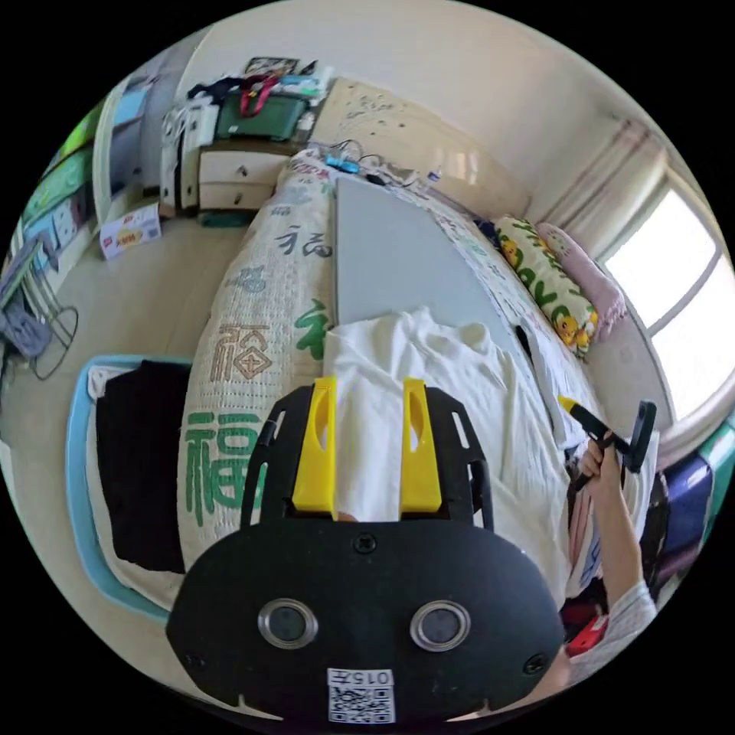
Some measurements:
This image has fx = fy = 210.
what is distance of pixel 351,328 to the camera
a) 15.2 centimetres
b) 26.7 centimetres
c) 8.7 centimetres
d) 46.8 centimetres
-> b
what is distance of pixel 510,214 to the camera
a) 144.6 centimetres
b) 102.8 centimetres
c) 203.4 centimetres
d) 286.0 centimetres
-> a
what is distance of pixel 396,249 to the camera
a) 45.5 centimetres
b) 25.9 centimetres
c) 80.0 centimetres
-> a
